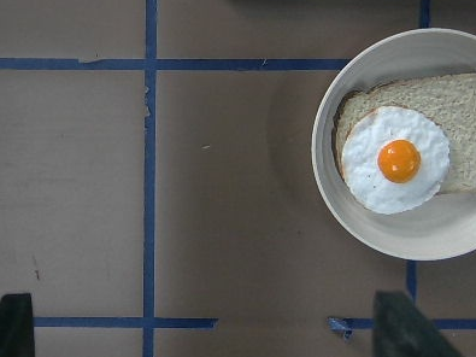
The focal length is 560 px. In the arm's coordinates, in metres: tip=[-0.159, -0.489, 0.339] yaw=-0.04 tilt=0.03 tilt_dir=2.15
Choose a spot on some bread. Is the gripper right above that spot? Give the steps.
Bread: at (458, 101)
Spot straight below the gripper: (175, 139)
Gap right in the picture ≈ 0.242 m
Gap up in the picture ≈ 0.032 m
Picture right, in the arm's axes = (cos(yaw), sin(yaw)) = (cos(-0.04), sin(-0.04)) = (0.999, -0.040)
Picture up, in the arm's axes = (-sin(yaw), cos(yaw)) = (0.040, 0.999)
Move = gap right · picture right + gap up · picture up = 0.242 · (0.999, -0.040) + 0.032 · (0.040, 0.999) = (0.243, 0.022) m
New position = tip + move = (-0.159, -0.489) + (0.243, 0.022) = (0.084, -0.467) m
Distance to move = √(0.243² + 0.022²) = 0.244 m
Lined up (within 0.02 m)? 0.244 ≥ 0.02, so no
